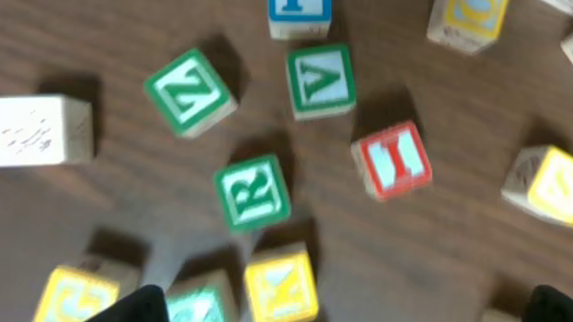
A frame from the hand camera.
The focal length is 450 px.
Sideways move to line up with the green block at (319, 65), please.
Left: 0.01 metres
How far is the yellow block at (565, 181) from where the fingertips are?
0.17 metres
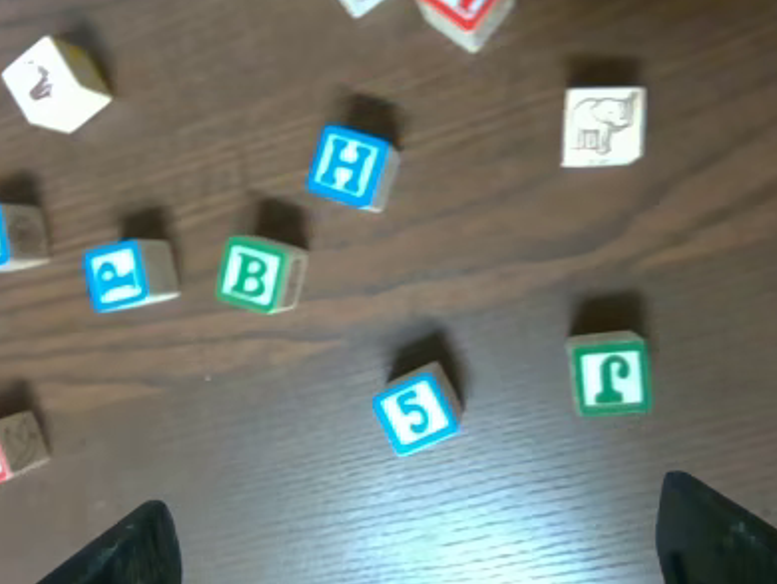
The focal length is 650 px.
Sideways move to line up with the blue-edged block at (353, 172), please.
Left: 0.02 metres
How far is the green block at (606, 355) from where the fingertips are?
0.20 metres
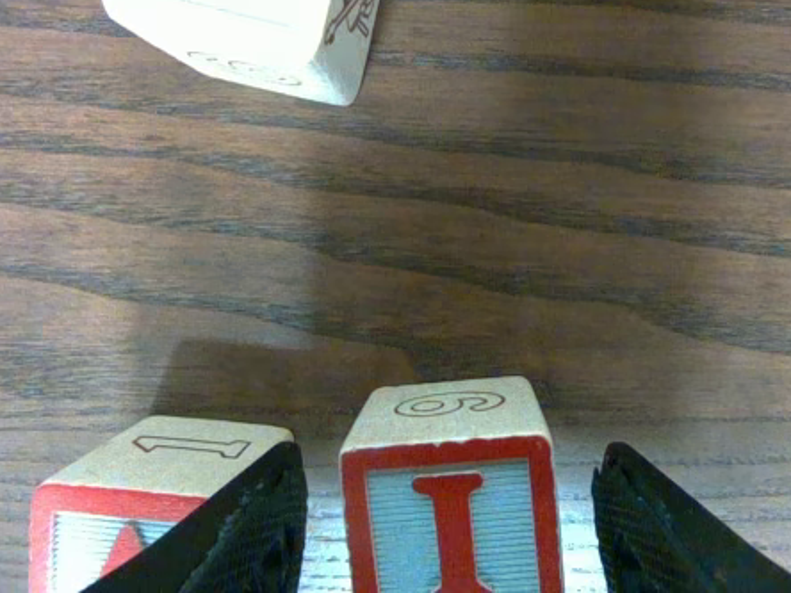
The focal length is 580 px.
How far is the block at (448, 447) from where the fingertips are?
0.02 metres
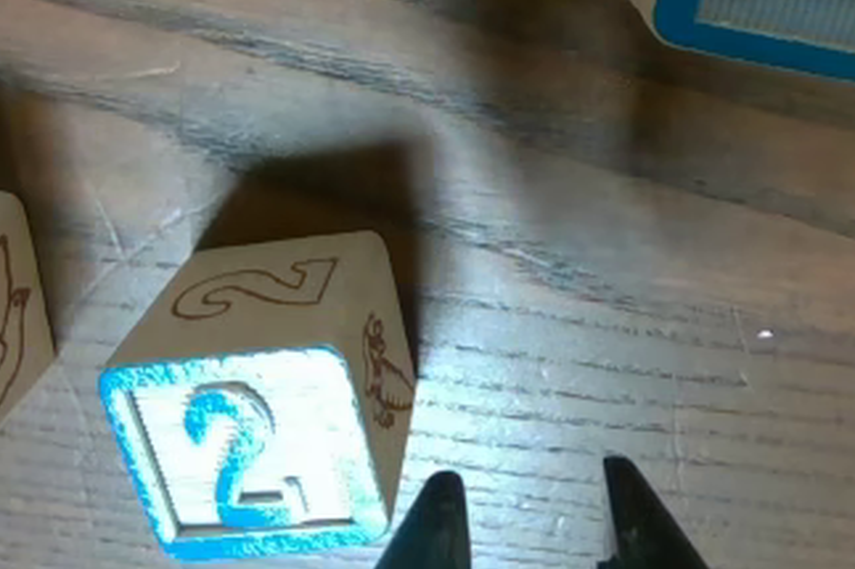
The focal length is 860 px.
How far is the blue-edged block at (244, 453) from where the fingertips are?
0.03 metres
